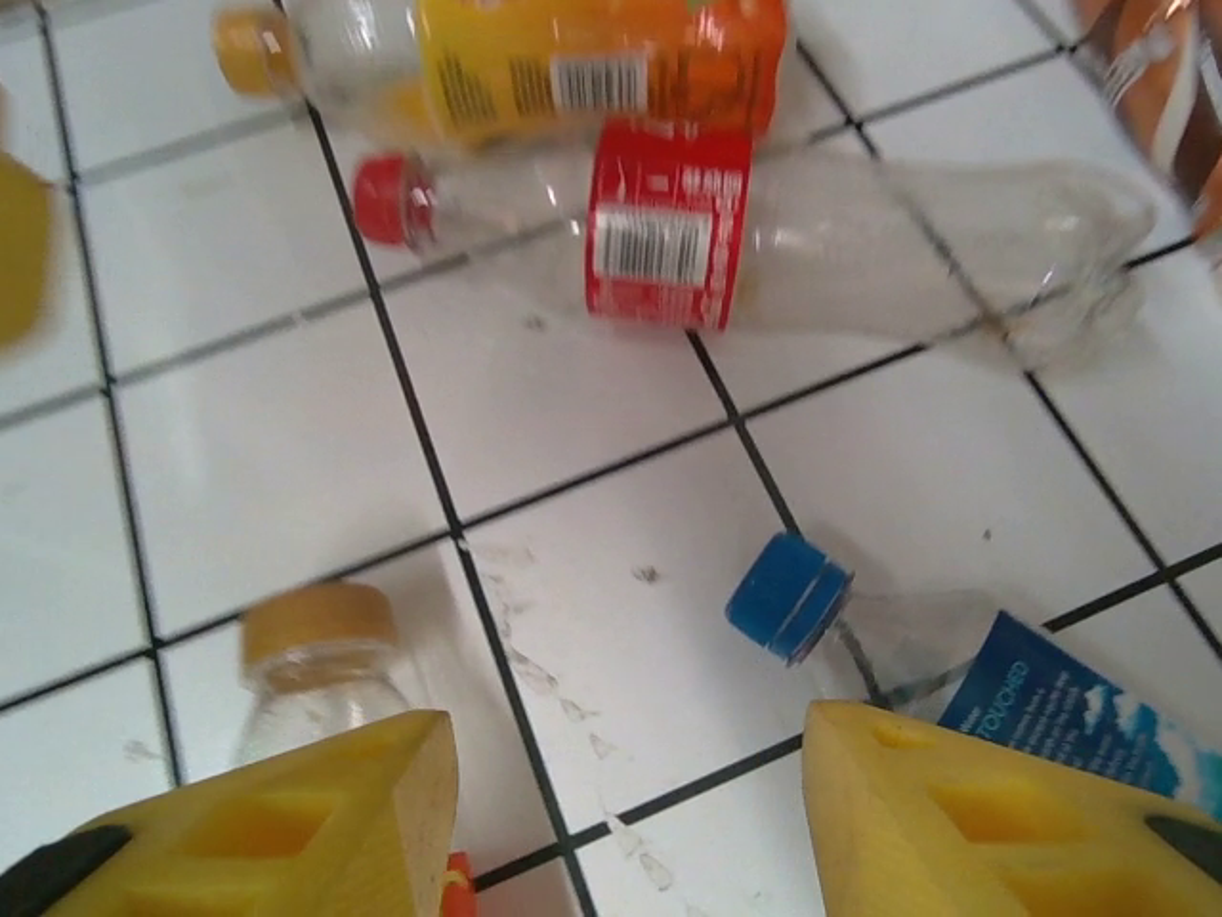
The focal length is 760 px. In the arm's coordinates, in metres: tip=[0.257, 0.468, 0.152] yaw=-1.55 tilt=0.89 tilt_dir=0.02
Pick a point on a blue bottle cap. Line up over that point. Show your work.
Blue bottle cap: at (791, 593)
Where the gripper would land: (627, 783)
Error right in the picture ~ 0.045 m
Error up in the picture ~ 0.044 m
Picture right, in the arm's axes = (cos(yaw), sin(yaw)) = (cos(-1.55), sin(-1.55)) = (0.021, -1.000)
Picture up, in the arm's axes = (-sin(yaw), cos(yaw)) = (1.000, 0.021)
Move = error right * picture right + error up * picture up = 0.045 * (0.021, -1.000) + 0.044 * (1.000, 0.021) = (0.045, -0.044) m
New position = tip + move = (0.257, 0.468) + (0.045, -0.044) = (0.302, 0.424) m
Distance to move = sqrt(0.045**2 + (-0.044)**2) = 0.063 m
Lined up already (within 0.02 m)? 0.063 >= 0.02, so no
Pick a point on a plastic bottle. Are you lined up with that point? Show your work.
Plastic bottle: at (319, 644)
Where the gripper would land: (627, 783)
Error right in the picture ~ -0.077 m
Error up in the picture ~ 0.032 m
Picture right, in the arm's axes = (cos(yaw), sin(yaw)) = (cos(-1.55), sin(-1.55)) = (0.021, -1.000)
Picture up, in the arm's axes = (-sin(yaw), cos(yaw)) = (1.000, 0.021)
Move = error right * picture right + error up * picture up = -0.077 * (0.021, -1.000) + 0.032 * (1.000, 0.021) = (0.030, 0.078) m
New position = tip + move = (0.257, 0.468) + (0.030, 0.078) = (0.287, 0.546) m
Distance to move = sqrt(0.030**2 + 0.078**2) = 0.084 m
Lined up (within 0.02 m)? 0.084 >= 0.02, so no
